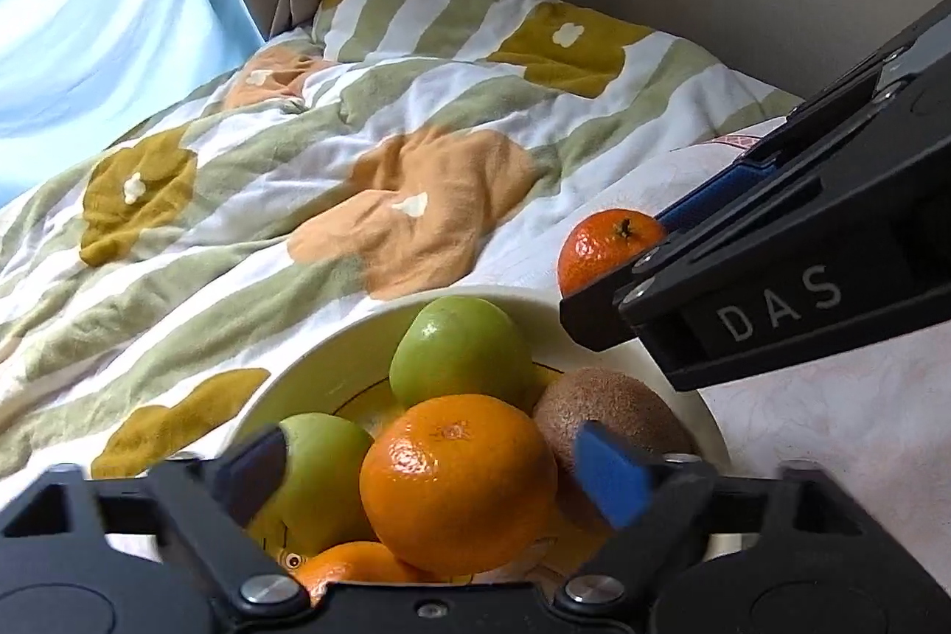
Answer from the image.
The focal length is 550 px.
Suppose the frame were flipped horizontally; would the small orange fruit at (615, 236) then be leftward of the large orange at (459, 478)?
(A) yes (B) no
(A)
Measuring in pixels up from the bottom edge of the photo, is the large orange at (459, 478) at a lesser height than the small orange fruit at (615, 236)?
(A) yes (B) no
(A)
